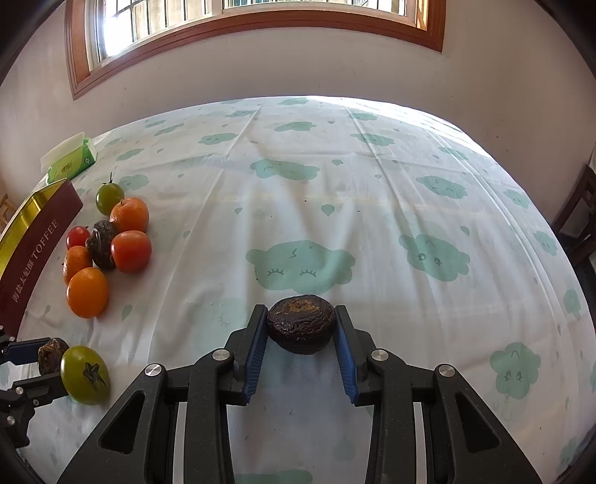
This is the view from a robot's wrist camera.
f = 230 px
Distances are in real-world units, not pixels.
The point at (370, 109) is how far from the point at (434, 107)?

Around 44.2 cm.

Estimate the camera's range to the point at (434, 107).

Roughly 59.9 cm from the viewpoint.

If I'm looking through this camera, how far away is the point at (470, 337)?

11.4 cm from the camera.

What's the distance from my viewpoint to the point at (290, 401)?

Approximately 9.8 cm.

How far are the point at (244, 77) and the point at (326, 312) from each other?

That's roughly 79.5 cm.

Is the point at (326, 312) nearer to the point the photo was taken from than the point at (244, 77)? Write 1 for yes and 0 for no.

1

